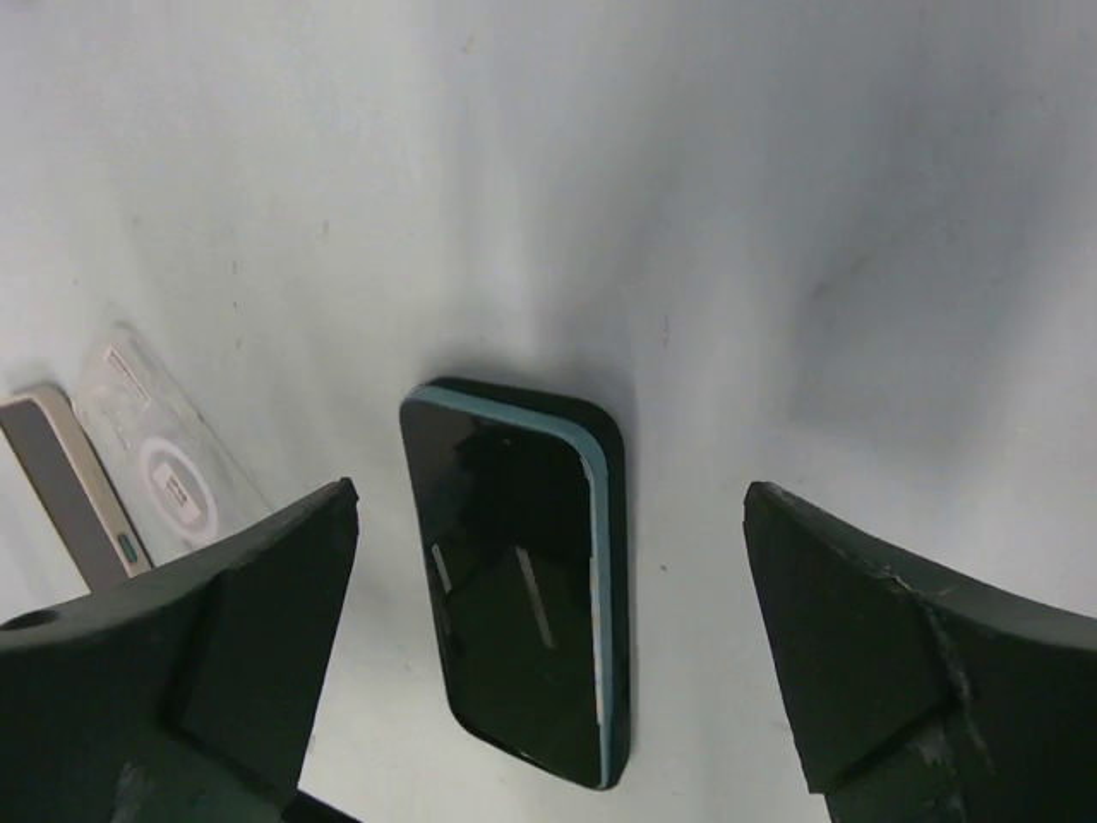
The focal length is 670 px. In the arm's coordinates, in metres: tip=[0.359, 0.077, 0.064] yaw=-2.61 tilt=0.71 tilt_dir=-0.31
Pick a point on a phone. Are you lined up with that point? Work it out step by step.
Phone: at (516, 470)
Where the gripper would land, going straight down: (636, 420)
Offset right in the image ≈ -0.030 m
Offset up in the image ≈ -0.016 m
Image right, in the arm's axes = (cos(yaw), sin(yaw)) = (cos(-2.61), sin(-2.61)) = (-0.862, -0.507)
Image up, in the arm's axes = (-sin(yaw), cos(yaw)) = (0.507, -0.862)
Move = offset right × image right + offset up × image up = -0.030 × (-0.862, -0.507) + (-0.016) × (0.507, -0.862) = (0.018, 0.029) m
Goal = tip + move = (0.359, 0.077) + (0.018, 0.029) = (0.377, 0.106) m
Length of the move = √(0.018² + 0.029²) = 0.034 m
Lined up (within 0.02 m)? 0.034 ≥ 0.02, so no
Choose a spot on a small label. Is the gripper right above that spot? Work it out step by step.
Small label: at (165, 479)
Where the gripper would land, going straight down: (636, 420)
Offset right in the image ≈ -0.239 m
Offset up in the image ≈ -0.074 m
Image right, in the arm's axes = (cos(yaw), sin(yaw)) = (cos(-2.61), sin(-2.61)) = (-0.862, -0.507)
Image up, in the arm's axes = (-sin(yaw), cos(yaw)) = (0.507, -0.862)
Move = offset right × image right + offset up × image up = -0.239 × (-0.862, -0.507) + (-0.074) × (0.507, -0.862) = (0.168, 0.185) m
Goal = tip + move = (0.359, 0.077) + (0.168, 0.185) = (0.527, 0.262) m
Length of the move = √(0.168² + 0.185²) = 0.250 m
Lined up (within 0.02 m)? 0.250 ≥ 0.02, so no
